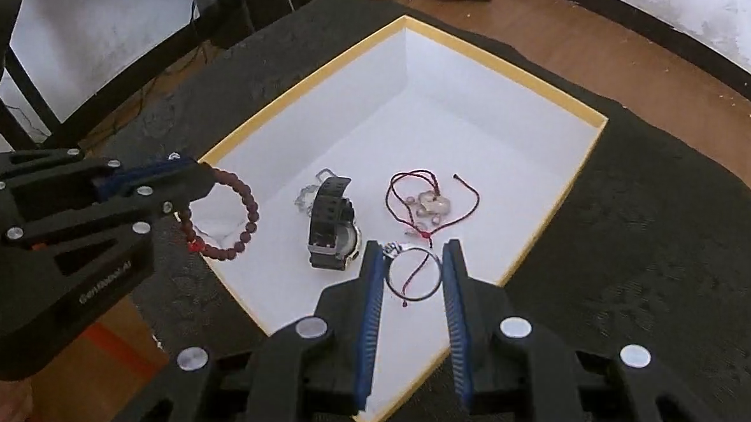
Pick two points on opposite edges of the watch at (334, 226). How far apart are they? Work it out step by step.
Physical size ≈ 8.3 cm
Opposite edges: (334, 175), (334, 269)
Size in the image = 269 - 175 = 94 px
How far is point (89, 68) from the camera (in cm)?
97.3
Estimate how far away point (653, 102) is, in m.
1.150
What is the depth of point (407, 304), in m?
0.330
